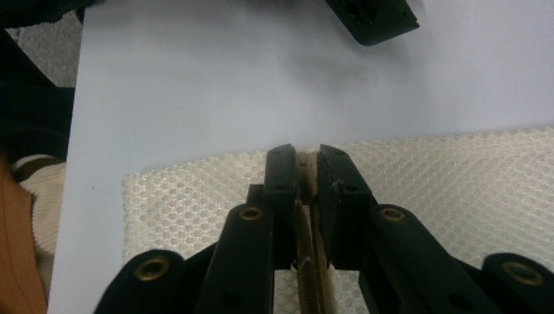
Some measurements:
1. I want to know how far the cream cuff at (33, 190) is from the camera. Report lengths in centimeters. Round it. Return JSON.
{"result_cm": 20}
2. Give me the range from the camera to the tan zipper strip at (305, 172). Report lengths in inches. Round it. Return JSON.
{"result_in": 4}
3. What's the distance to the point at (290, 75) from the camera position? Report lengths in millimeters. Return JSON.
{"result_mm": 149}
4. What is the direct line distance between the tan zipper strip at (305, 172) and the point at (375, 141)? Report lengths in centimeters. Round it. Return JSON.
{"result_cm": 5}
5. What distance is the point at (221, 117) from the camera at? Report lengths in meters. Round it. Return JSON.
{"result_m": 0.14}
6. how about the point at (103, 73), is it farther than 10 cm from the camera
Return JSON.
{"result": true}
